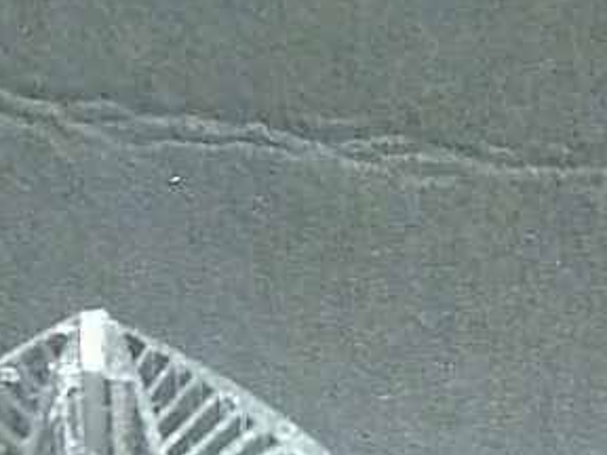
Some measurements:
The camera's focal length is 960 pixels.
Q: How far is the spot at (300, 378) from where the picture was taken, in inches? A rough figure will do. Number only.
A: 13
Q: Depth of the spot at (346, 121) from the viewer, in inches? A rough figure will do. Number only.
A: 12
Q: depth of the spot at (338, 218)
[inches] A rough figure will do. Number only.
A: 12
Q: What distance separates the spot at (395, 32) from the camera, in inches? A rough figure will do. Number only.
A: 12
Q: How far away does the spot at (479, 104) sit from the point where this was shot, in inches? A rough figure will do. Number only.
A: 12
Q: What distance separates the spot at (218, 74) from the camera, in inches? A rough figure will do. Number only.
A: 13
